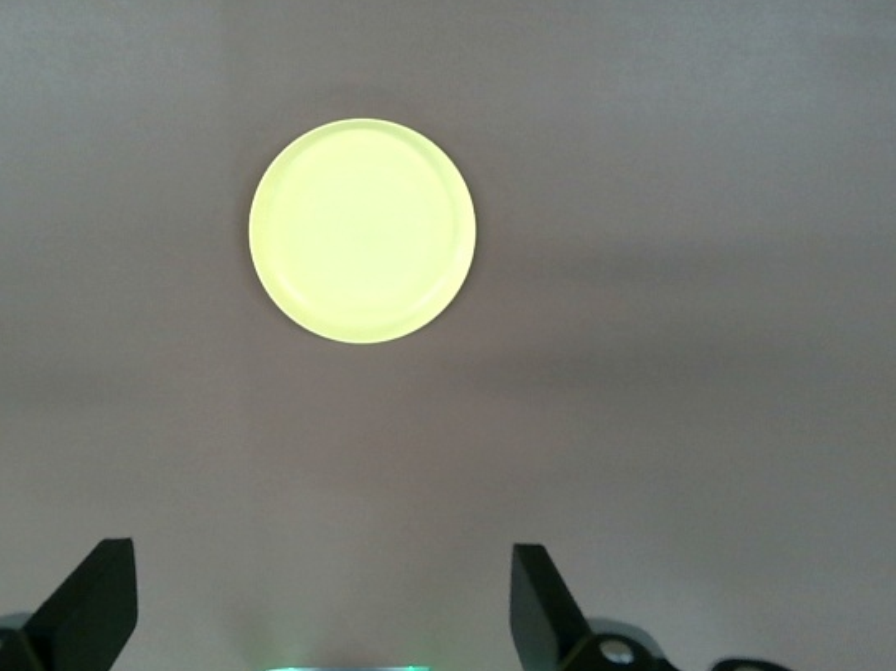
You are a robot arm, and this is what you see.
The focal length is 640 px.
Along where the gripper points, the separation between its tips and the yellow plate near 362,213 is 38cm.
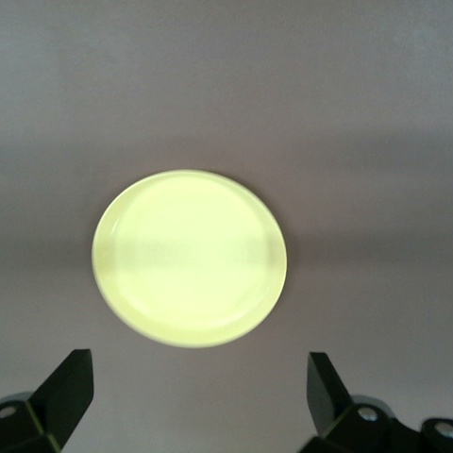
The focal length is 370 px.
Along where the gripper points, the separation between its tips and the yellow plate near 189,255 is 20cm.
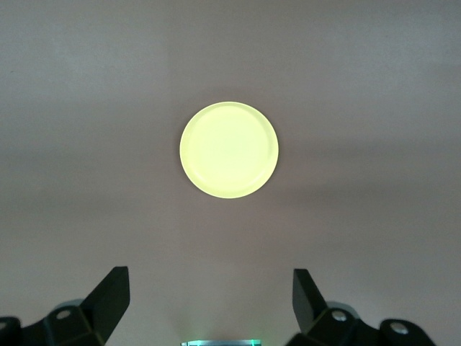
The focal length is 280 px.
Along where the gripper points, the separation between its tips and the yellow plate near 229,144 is 38cm.
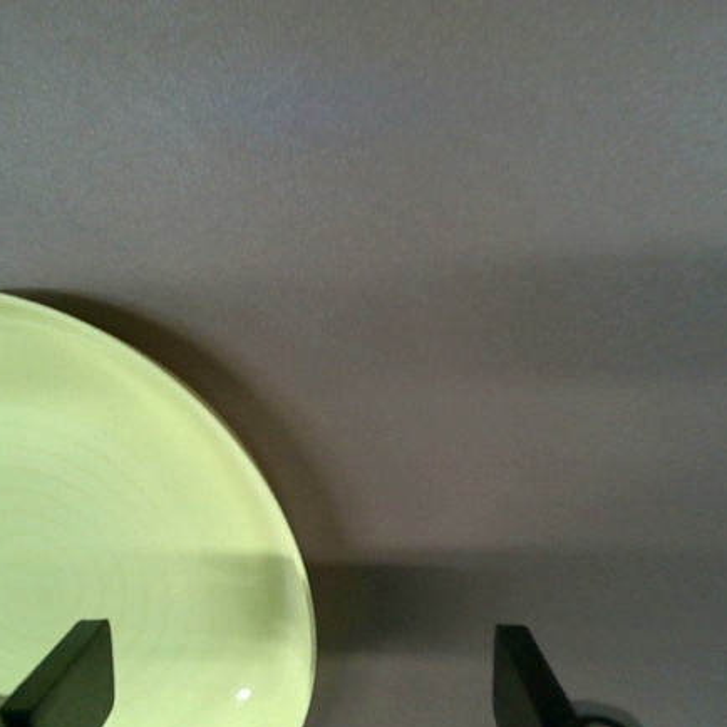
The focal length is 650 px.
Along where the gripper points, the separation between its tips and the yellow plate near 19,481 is 3cm.
